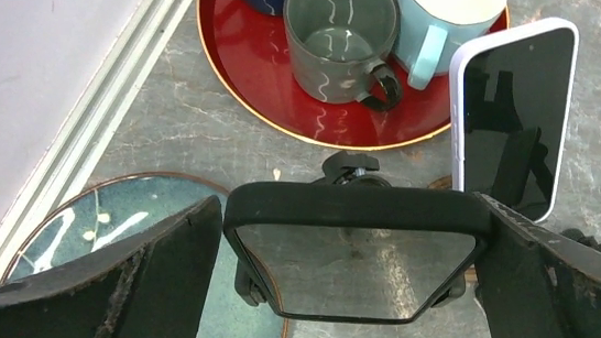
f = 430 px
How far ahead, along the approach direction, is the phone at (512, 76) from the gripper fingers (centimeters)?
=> 10.1 centimetres
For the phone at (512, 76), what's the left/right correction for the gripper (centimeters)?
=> right by 9.1 centimetres
